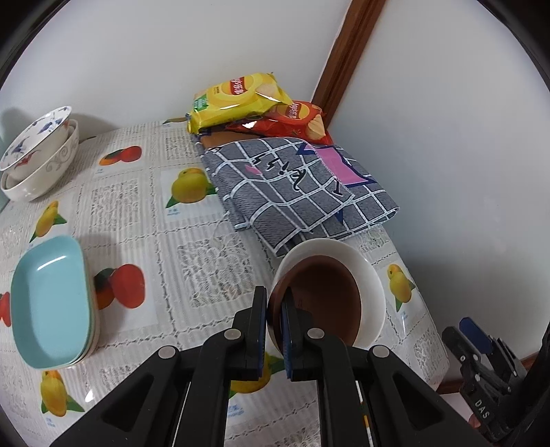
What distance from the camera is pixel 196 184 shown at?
279 mm

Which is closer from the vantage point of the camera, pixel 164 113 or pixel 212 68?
pixel 212 68

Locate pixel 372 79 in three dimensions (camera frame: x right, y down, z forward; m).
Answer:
(0.243, -0.385, 0.357)

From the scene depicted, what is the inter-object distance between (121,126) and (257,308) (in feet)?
1.588

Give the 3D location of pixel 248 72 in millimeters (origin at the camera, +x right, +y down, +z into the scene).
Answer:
(-52, -379, 368)

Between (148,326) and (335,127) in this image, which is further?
(335,127)

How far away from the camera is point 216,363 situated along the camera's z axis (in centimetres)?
5.9

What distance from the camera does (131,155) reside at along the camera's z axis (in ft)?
0.933

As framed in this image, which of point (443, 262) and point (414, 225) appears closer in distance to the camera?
point (443, 262)

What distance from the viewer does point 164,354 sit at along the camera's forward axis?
2.38 inches

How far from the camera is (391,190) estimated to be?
1.414 feet

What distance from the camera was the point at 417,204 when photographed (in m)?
0.378

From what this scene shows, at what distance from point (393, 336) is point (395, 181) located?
34.5cm

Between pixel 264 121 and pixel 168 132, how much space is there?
19.0 centimetres

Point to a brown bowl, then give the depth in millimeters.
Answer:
(320, 303), 135 millimeters

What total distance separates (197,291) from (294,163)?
0.222 meters

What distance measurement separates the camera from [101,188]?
233 millimetres

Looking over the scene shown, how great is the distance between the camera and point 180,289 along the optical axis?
20.4 cm
